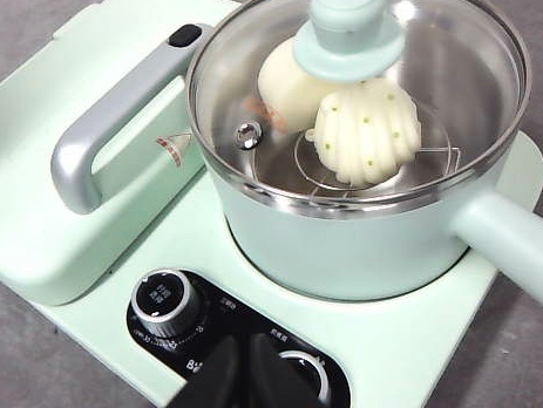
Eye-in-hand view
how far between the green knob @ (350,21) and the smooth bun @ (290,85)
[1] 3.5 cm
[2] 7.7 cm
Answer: 2
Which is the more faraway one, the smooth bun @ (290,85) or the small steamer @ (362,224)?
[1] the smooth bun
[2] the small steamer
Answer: 1
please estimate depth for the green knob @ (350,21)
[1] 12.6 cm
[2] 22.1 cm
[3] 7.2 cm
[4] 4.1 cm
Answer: 2
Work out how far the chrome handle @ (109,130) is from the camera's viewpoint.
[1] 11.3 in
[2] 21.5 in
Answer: 1
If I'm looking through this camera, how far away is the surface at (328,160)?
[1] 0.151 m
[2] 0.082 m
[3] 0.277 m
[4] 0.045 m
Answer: 3
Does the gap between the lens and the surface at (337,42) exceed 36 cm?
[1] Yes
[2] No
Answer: 2
